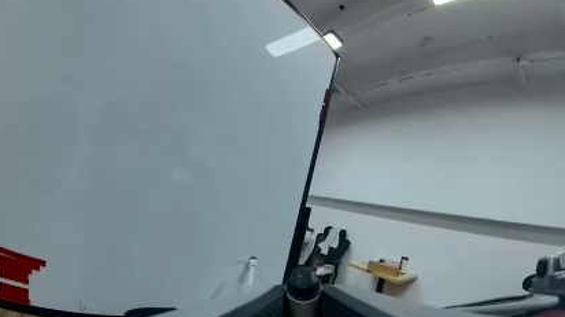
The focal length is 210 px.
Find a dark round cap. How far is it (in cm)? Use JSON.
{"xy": [301, 286], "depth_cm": 9.8}
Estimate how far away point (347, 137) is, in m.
3.353
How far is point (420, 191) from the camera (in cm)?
232.5
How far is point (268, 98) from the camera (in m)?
0.501
